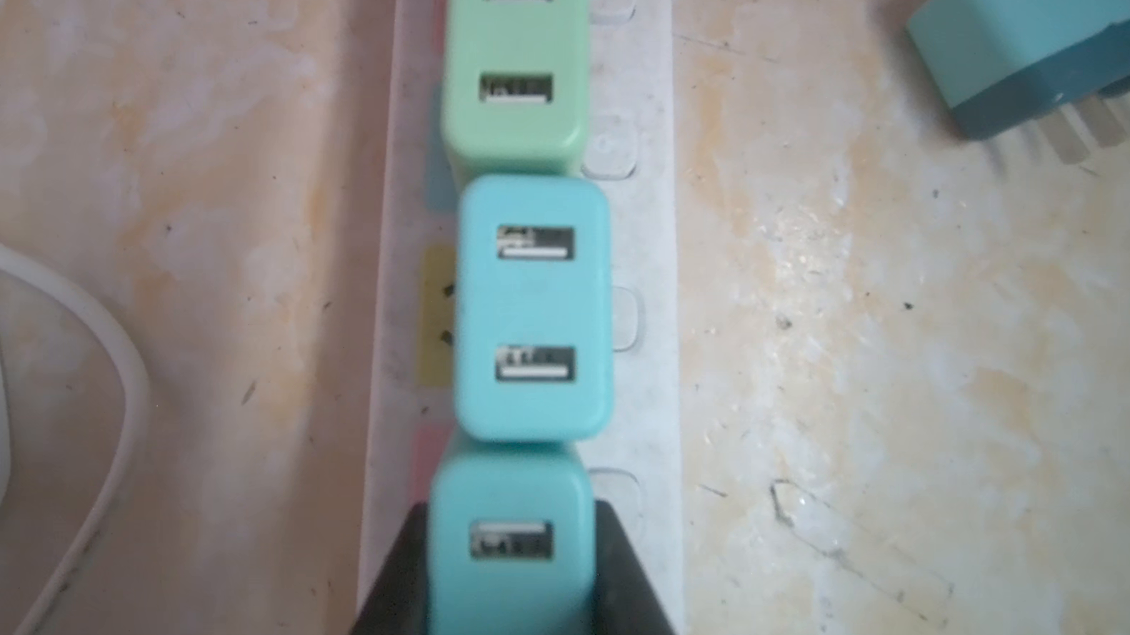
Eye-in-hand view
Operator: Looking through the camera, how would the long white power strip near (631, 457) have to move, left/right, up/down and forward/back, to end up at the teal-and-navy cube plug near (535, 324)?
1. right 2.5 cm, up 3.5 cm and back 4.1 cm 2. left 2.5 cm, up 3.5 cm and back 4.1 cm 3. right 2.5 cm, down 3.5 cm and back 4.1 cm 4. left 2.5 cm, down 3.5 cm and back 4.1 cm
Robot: 2
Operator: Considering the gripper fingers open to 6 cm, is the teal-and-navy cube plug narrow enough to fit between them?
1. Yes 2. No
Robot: 1
